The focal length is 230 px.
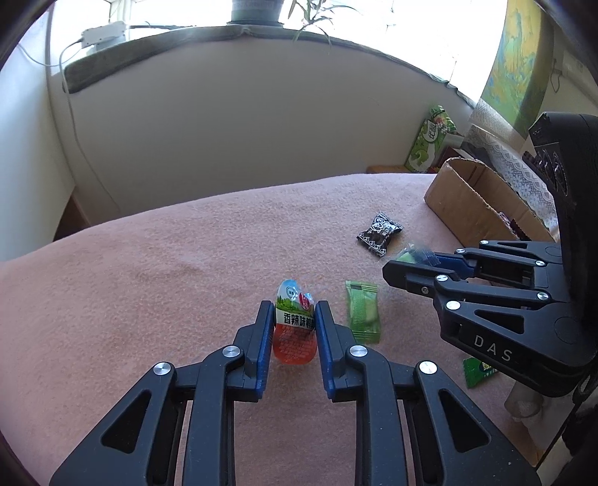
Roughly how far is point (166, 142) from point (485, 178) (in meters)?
0.654

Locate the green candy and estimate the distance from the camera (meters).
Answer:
(409, 254), 0.153 meters

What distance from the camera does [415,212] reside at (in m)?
0.234

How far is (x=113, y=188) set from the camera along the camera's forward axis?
442mm

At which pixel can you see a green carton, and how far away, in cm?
(430, 140), 72.1 cm

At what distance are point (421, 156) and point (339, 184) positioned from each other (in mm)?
783

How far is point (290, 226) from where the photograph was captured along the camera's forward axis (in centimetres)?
19.3

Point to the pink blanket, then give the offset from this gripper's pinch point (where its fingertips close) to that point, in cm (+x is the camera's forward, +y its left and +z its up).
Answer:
[157,292], offset (0.6, 9.4, 0.4)

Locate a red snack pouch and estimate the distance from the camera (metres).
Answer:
(294,329), 0.106 metres

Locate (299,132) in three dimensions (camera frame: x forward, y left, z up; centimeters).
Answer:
(58.8, -1.4, 32.3)

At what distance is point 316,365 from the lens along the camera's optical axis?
0.124m

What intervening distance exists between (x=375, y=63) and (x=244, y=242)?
66.7 cm

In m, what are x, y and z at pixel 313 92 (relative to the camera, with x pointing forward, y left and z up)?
(0.503, -0.049, 0.407)

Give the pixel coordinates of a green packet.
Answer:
[478,370]

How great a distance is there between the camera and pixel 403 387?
61 millimetres

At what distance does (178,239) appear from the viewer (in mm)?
167

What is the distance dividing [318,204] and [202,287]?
130 millimetres

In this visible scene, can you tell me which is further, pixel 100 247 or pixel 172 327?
pixel 100 247

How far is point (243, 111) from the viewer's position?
0.475 metres

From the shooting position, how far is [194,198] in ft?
1.974

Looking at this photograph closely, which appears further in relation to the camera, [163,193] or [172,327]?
[163,193]

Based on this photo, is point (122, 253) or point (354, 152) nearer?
point (122, 253)
